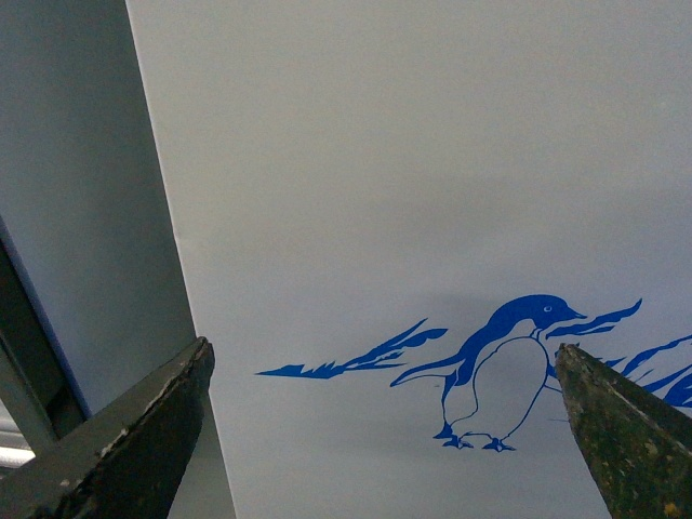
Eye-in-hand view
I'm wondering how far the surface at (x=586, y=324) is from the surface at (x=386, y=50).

16 cm

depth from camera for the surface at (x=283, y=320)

24 cm

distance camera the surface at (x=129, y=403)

7 cm

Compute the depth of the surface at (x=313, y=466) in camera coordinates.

30 cm

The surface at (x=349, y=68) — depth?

17 cm

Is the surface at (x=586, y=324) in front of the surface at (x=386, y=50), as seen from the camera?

No

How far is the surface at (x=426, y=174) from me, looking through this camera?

19 cm

